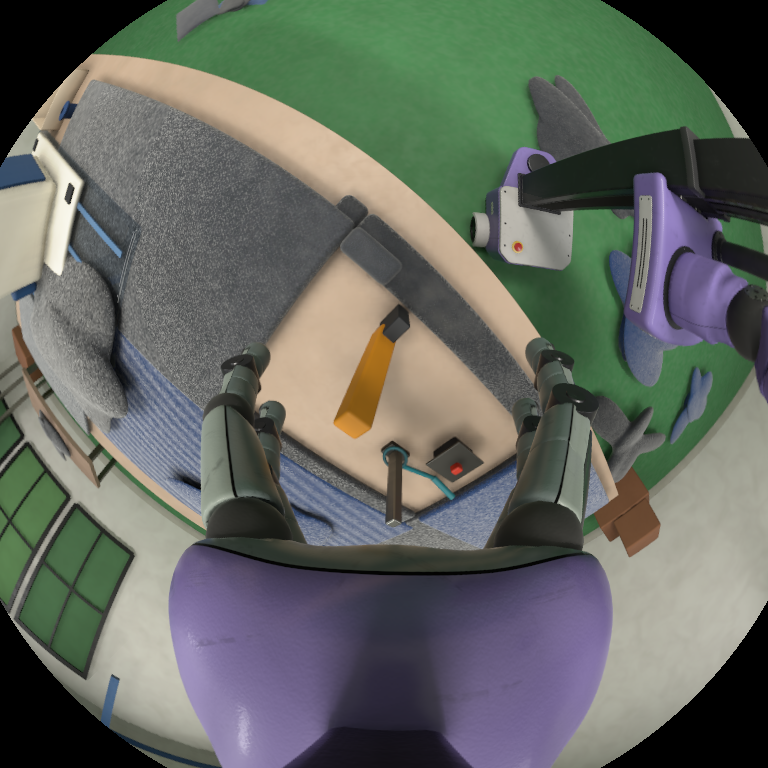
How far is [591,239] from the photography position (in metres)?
0.928

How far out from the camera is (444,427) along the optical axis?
570 mm

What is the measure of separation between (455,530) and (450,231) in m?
0.804

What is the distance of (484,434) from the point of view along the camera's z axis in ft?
1.892

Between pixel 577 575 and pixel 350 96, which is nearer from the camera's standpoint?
pixel 577 575

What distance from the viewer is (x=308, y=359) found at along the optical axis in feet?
1.648

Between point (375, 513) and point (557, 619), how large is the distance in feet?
2.536

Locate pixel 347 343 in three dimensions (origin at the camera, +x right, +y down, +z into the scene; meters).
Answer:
(-0.067, -0.074, 0.482)

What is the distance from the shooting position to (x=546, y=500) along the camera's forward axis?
4.2cm

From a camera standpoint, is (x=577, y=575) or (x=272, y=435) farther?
(x=272, y=435)

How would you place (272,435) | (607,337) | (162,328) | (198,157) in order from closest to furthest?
(272,435) → (198,157) → (162,328) → (607,337)

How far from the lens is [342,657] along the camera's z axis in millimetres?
17

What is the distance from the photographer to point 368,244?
36.1cm

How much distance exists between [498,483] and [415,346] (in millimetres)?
420

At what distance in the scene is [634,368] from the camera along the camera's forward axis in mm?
1142

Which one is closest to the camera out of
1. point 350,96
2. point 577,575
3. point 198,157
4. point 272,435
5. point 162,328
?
point 577,575

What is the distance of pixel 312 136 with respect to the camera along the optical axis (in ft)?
0.952

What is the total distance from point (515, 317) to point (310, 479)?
1.989 ft

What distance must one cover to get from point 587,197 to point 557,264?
0.440 m

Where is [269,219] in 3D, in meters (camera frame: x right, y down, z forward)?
(-0.182, -0.262, 0.339)

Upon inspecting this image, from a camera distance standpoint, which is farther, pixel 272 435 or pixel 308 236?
pixel 308 236

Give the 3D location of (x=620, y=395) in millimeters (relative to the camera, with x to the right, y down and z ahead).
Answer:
(1700, 83, 1376)

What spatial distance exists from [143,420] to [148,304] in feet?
1.410
